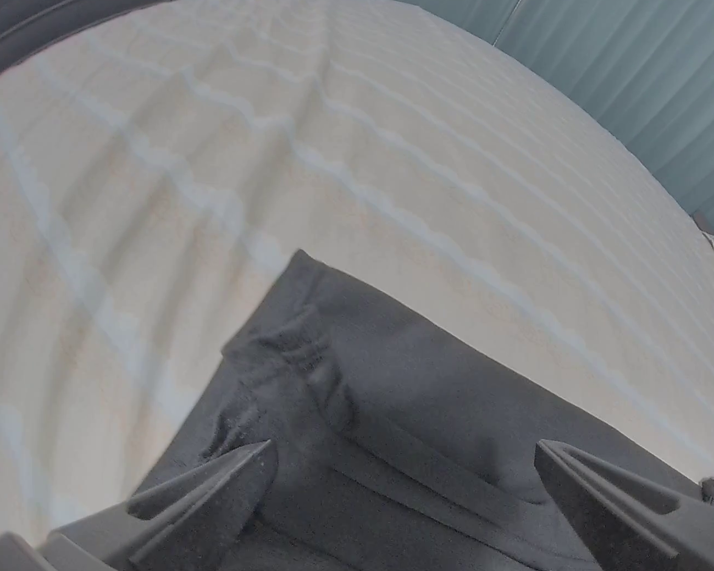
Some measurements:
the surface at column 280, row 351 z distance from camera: 11.6 centimetres.
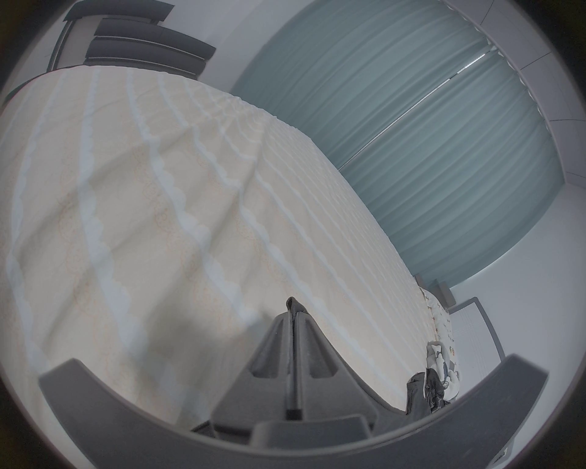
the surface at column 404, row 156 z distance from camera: 102.8 centimetres.
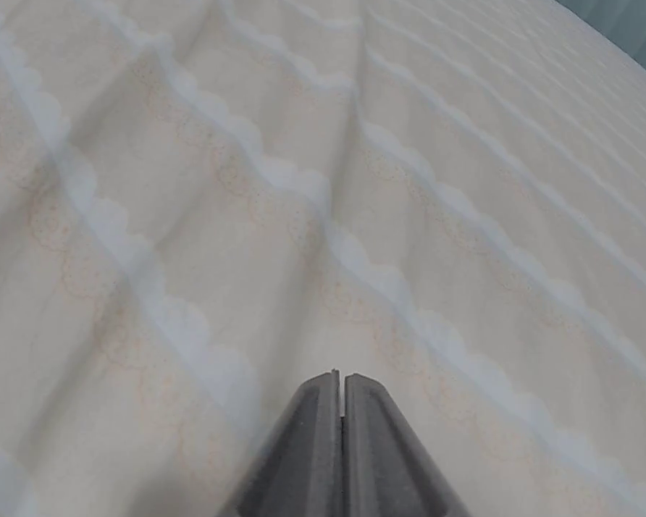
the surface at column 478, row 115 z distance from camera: 26.1 centimetres.
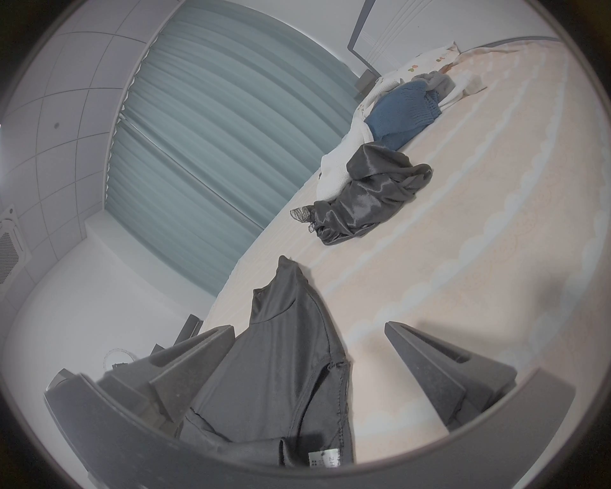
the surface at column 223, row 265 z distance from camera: 203.2 centimetres.
